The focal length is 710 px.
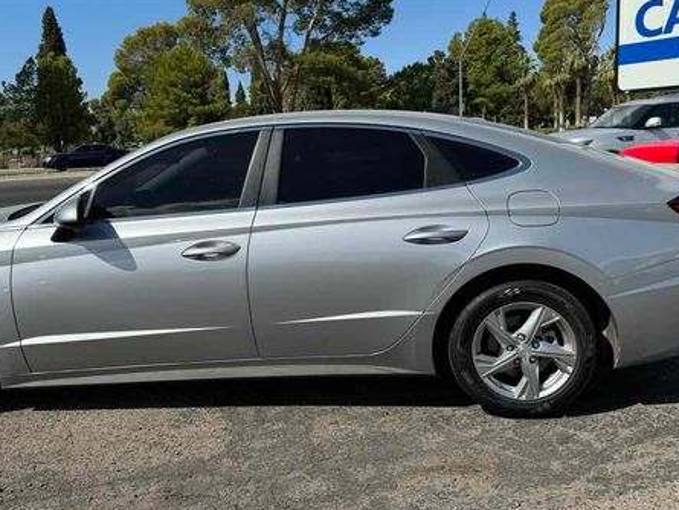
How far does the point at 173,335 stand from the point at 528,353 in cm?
175

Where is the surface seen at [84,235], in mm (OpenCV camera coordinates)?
(-1294, -95, 3539)

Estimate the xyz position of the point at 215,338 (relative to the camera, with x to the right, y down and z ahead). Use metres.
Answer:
(-0.62, 0.41, 3.56)

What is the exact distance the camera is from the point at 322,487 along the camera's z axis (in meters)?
3.08

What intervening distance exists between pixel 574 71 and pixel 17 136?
4499 centimetres

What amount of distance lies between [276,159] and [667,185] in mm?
1975

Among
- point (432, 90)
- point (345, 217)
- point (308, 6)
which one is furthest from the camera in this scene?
point (432, 90)

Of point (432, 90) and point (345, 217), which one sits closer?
point (345, 217)

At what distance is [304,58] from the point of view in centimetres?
3967

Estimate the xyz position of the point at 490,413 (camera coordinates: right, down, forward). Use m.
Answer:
(0.75, 0.79, 3.71)

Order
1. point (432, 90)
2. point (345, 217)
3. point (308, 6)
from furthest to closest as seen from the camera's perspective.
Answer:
1. point (432, 90)
2. point (308, 6)
3. point (345, 217)

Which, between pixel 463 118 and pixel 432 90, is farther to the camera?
pixel 432 90

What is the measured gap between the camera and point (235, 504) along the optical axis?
9.71 feet

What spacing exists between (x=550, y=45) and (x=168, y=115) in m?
34.7

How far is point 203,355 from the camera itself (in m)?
3.60

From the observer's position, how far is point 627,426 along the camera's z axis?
11.8 ft

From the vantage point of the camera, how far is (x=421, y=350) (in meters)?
3.60

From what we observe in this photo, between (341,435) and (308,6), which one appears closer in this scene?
(341,435)

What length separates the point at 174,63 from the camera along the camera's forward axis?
4698 cm

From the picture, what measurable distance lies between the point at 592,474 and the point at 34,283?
2732mm

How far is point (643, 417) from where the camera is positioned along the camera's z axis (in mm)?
3695

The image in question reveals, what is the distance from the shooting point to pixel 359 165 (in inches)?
144

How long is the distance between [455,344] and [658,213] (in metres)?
1.18
